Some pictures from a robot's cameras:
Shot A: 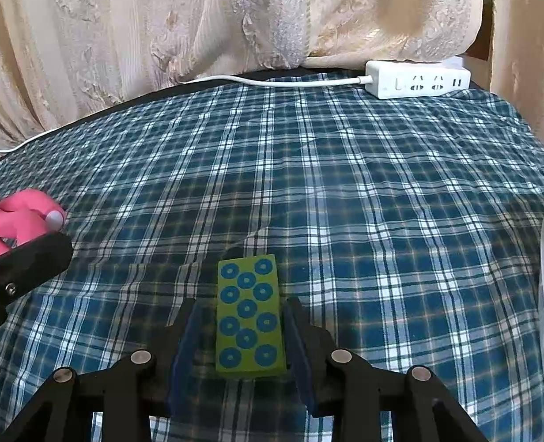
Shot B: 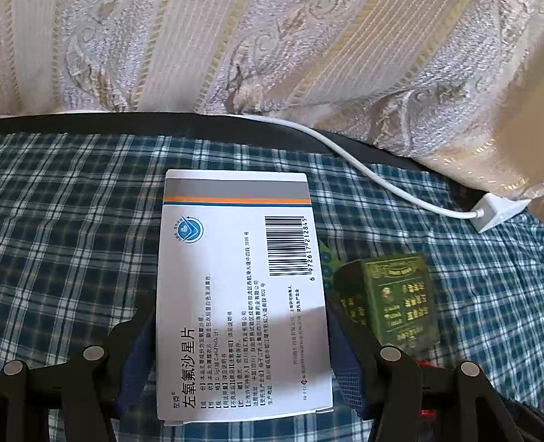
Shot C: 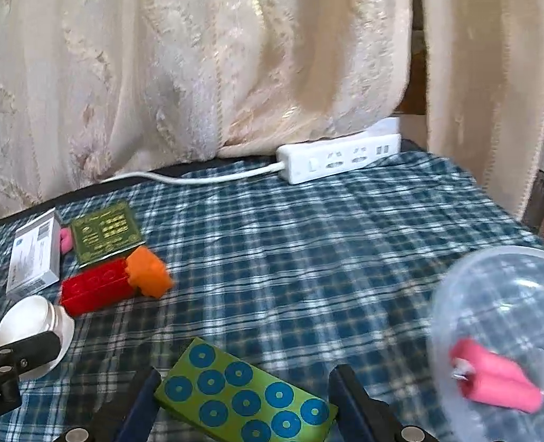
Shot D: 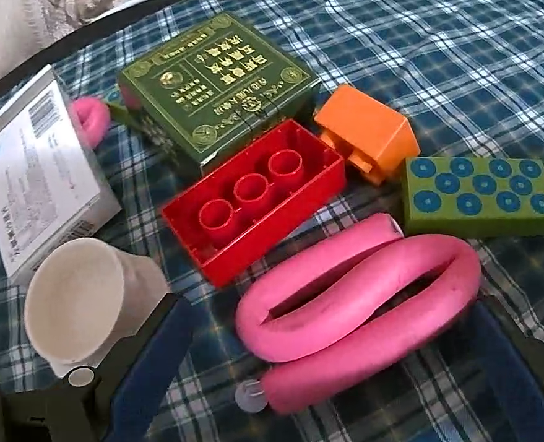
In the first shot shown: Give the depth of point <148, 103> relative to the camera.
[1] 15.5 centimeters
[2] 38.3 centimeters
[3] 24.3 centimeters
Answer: [2] 38.3 centimeters
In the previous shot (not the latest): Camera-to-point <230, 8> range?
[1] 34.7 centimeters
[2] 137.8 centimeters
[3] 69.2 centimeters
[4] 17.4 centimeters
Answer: [1] 34.7 centimeters
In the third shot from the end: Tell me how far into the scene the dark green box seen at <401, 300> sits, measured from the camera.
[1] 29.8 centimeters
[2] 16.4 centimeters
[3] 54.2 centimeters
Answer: [2] 16.4 centimeters
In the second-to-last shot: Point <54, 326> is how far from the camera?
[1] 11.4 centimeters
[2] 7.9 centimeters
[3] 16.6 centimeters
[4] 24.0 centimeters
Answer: [3] 16.6 centimeters
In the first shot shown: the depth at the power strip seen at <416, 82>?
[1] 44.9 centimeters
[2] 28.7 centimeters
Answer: [2] 28.7 centimeters
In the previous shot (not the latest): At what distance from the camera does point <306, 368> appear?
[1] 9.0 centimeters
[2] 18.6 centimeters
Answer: [2] 18.6 centimeters
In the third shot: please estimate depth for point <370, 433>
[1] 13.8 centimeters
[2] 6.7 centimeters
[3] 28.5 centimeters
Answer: [2] 6.7 centimeters
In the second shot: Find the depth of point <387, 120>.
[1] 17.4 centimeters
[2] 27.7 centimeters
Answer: [2] 27.7 centimeters
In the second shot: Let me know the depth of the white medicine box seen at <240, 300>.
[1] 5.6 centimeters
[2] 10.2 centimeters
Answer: [2] 10.2 centimeters
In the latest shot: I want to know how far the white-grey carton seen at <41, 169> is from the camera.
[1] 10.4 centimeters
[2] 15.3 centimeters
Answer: [2] 15.3 centimeters
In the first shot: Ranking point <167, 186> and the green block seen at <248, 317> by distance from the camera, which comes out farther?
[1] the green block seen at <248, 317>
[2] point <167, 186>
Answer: [2] point <167, 186>
